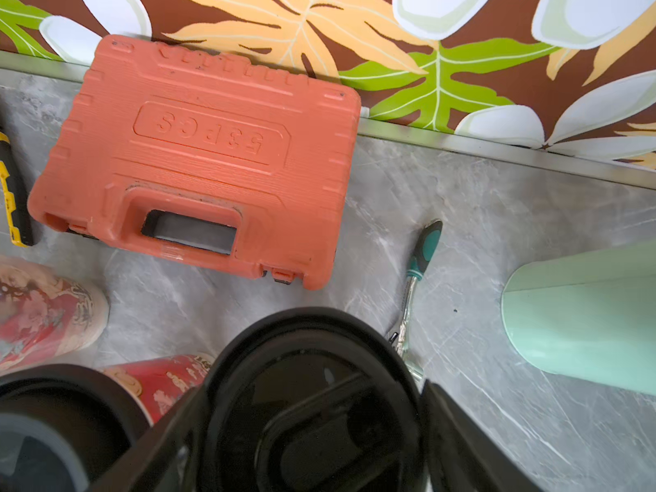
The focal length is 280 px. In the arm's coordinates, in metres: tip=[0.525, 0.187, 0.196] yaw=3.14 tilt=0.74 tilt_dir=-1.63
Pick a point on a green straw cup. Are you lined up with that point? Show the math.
Green straw cup: at (602, 311)
Where the gripper would land if lowered vertically: (309, 402)
Offset right in the picture ≈ 0.207 m
Offset up in the picture ≈ 0.035 m
Picture right, in the arm's axes = (cos(yaw), sin(yaw)) = (cos(3.14), sin(3.14)) = (-1.000, 0.002)
Picture up, in the arm's axes = (-sin(yaw), cos(yaw)) = (-0.002, -1.000)
Move = offset right × picture right + offset up × picture up = 0.207 × (-1.000, 0.002) + 0.035 × (-0.002, -1.000) = (-0.207, -0.035) m
Target = tip + move = (0.525, 0.187) + (-0.207, -0.035) = (0.318, 0.152) m
Length of the move = √((-0.207)² + (-0.035)²) = 0.210 m
Lined up (within 0.02 m)? 0.210 ≥ 0.02, so no
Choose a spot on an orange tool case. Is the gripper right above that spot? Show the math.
Orange tool case: at (220, 139)
Where the gripper would land if lowered vertically: (309, 402)
Offset right in the picture ≈ -0.077 m
Offset up in the picture ≈ 0.178 m
Picture right, in the arm's axes = (cos(yaw), sin(yaw)) = (cos(3.14), sin(3.14)) = (-1.000, 0.002)
Picture up, in the arm's axes = (-sin(yaw), cos(yaw)) = (-0.002, -1.000)
Move = offset right × picture right + offset up × picture up = -0.077 × (-1.000, 0.002) + 0.178 × (-0.002, -1.000) = (0.077, -0.178) m
Target = tip + move = (0.525, 0.187) + (0.077, -0.178) = (0.602, 0.009) m
Length of the move = √(0.077² + (-0.178)²) = 0.194 m
Lined up (within 0.02 m)? 0.194 ≥ 0.02, so no
